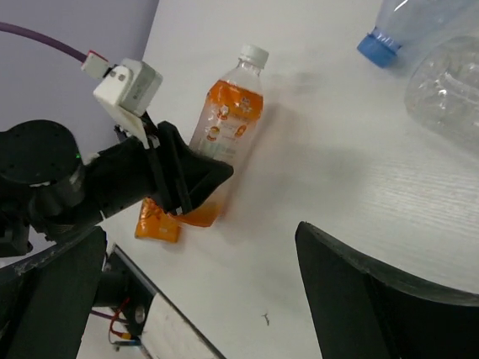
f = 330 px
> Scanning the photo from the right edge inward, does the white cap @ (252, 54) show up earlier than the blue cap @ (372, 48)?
No.
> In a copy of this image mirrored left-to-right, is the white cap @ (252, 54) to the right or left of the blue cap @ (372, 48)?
Right.
